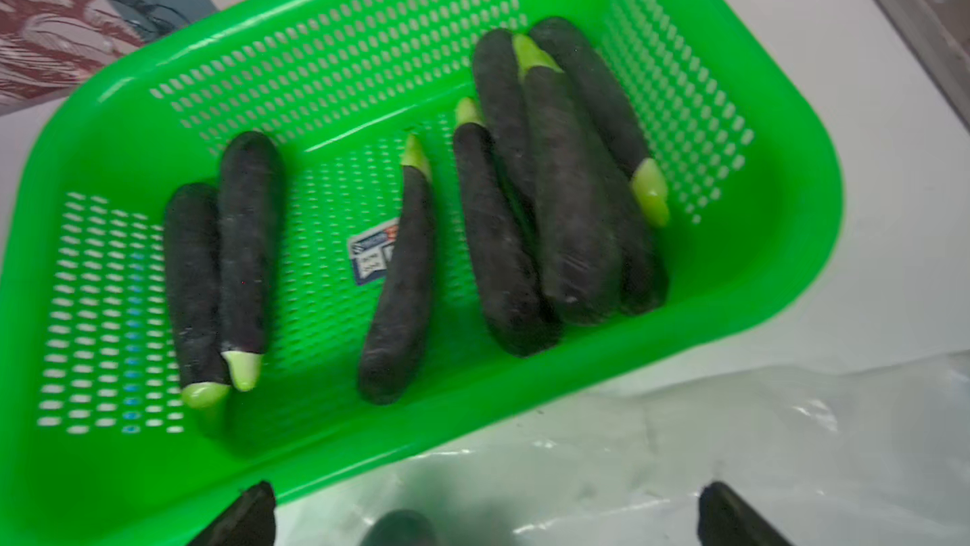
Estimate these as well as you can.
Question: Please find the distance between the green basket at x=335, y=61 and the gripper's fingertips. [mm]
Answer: 284 mm in a straight line.

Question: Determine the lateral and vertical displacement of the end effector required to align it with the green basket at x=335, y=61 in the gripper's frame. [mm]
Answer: You'd move 103 mm left and 56 mm up.

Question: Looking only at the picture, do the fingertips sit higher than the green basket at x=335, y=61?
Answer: No.

